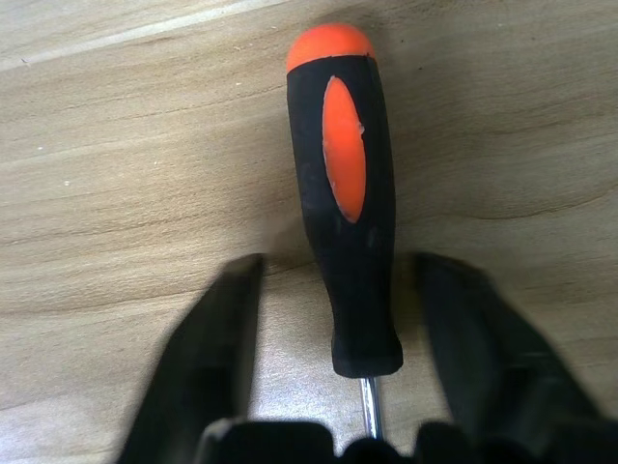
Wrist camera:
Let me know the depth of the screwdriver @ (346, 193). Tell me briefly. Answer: 9.2 cm from the camera.
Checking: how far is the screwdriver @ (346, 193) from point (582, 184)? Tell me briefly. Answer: About 6.8 cm apart.
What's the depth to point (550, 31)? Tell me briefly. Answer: Somewhere near 10.3 cm.
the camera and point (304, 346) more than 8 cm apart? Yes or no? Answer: Yes
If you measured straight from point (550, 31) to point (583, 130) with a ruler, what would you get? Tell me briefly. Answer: Approximately 2.9 cm.
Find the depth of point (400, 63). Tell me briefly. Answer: Maybe 10.8 cm.
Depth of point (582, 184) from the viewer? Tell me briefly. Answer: 10.5 cm.
